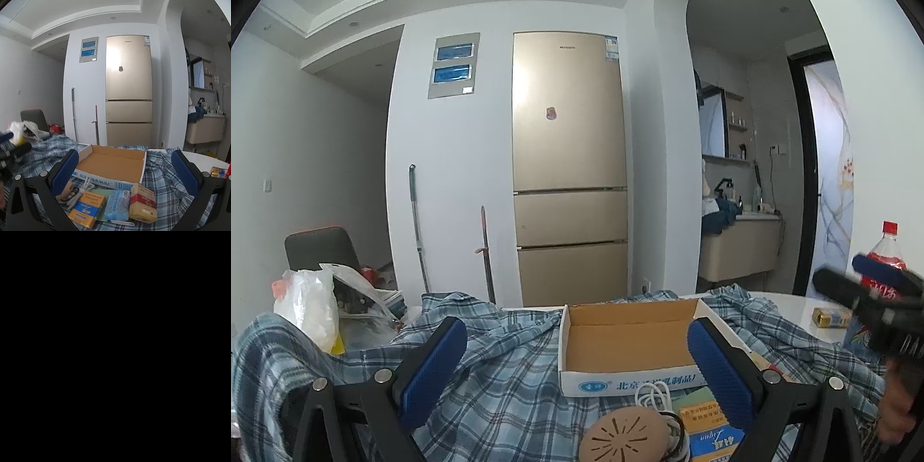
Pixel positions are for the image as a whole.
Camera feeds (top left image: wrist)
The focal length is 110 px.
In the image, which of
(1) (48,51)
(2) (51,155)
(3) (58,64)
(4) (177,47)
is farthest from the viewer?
(3) (58,64)

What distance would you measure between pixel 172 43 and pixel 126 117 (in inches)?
45.07

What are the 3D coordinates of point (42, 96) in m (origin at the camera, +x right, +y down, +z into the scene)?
(-2.073, -0.554, 2.567)

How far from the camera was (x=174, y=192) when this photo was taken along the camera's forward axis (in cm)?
20.0

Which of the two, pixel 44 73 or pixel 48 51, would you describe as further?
pixel 44 73

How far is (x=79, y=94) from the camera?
1.771 metres

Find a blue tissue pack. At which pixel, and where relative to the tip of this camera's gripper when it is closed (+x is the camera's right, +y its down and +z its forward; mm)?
[117, 204], offset (-13, 122, 23)

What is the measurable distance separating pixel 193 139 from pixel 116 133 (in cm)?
103.8

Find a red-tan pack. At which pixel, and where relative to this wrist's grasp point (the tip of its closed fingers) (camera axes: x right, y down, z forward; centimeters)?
[142,204], offset (3.6, 12.8, 2.3)

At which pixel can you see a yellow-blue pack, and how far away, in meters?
(87, 208), 0.156 meters

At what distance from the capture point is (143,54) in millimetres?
1072

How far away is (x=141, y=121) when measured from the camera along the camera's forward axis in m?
1.181

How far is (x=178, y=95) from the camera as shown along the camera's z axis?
1149mm

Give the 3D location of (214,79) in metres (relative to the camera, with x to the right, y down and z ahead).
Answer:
(1.844, -0.705, 1.342)

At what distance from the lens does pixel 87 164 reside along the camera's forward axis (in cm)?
36.7

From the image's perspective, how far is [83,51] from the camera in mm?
1657

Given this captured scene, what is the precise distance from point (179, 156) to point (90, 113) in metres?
1.770

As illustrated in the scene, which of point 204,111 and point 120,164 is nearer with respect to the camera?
point 120,164

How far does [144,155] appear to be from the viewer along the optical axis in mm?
390

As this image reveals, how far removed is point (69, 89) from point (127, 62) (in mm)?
1173
